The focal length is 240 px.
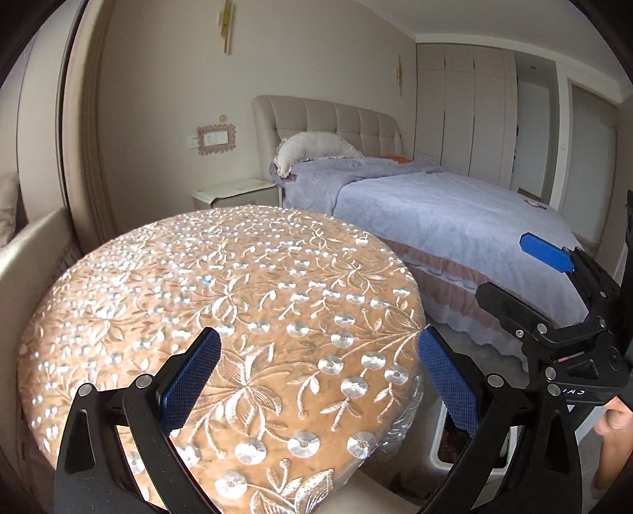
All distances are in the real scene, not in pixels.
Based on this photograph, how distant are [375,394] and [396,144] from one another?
9.606ft

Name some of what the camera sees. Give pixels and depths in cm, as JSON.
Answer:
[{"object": "white bin", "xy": [445, 447], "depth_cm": 45.7}, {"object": "round table", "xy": [206, 285], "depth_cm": 35.0}, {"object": "bed", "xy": [455, 222], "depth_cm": 82.8}]

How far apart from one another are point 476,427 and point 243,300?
30.9 cm

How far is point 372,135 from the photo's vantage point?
2.237m

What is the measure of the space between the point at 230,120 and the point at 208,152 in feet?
0.883

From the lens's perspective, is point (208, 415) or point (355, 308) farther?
point (355, 308)

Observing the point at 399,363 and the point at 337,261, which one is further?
the point at 337,261

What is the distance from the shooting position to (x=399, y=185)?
121.8 cm

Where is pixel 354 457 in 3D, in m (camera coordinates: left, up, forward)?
(-0.028, -0.150, 0.145)

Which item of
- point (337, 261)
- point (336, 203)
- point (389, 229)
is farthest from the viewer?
point (336, 203)

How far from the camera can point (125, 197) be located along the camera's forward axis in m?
1.077

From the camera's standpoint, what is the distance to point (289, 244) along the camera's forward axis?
47.5cm

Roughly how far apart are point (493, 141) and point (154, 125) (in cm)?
356.5

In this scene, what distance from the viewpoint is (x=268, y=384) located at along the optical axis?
0.693 feet

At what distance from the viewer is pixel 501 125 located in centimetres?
206.8

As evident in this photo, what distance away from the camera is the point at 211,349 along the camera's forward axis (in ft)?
0.322

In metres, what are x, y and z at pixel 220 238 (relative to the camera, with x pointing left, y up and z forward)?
(0.214, 0.059, 0.504)

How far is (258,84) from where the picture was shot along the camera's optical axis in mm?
1358
